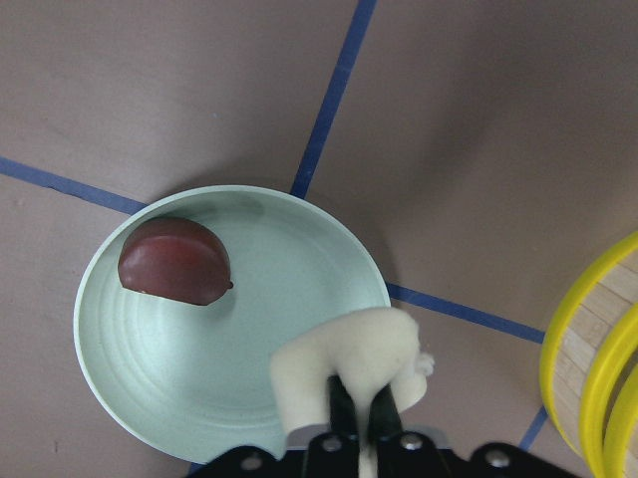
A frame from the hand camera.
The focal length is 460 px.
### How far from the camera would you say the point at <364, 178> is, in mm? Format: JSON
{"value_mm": 293}

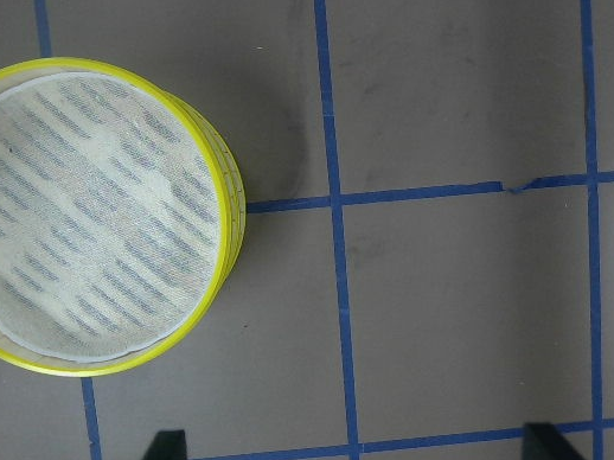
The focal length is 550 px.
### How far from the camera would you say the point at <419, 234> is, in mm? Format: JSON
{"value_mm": 507}

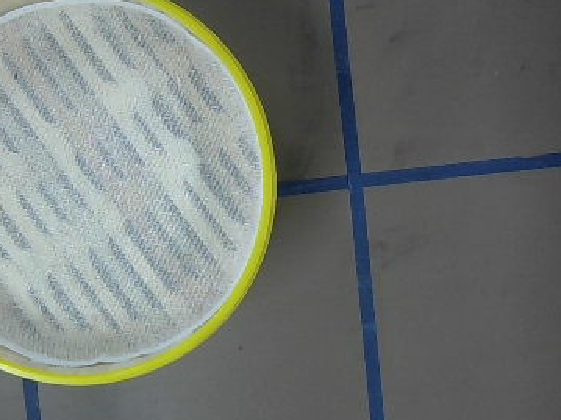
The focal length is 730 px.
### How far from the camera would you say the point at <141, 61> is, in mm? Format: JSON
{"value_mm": 415}

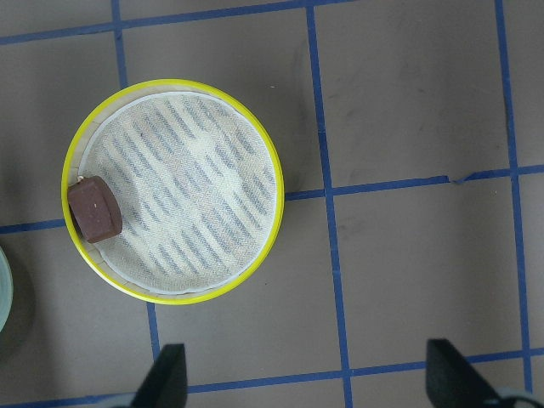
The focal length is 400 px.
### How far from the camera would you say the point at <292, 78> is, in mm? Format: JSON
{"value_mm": 496}

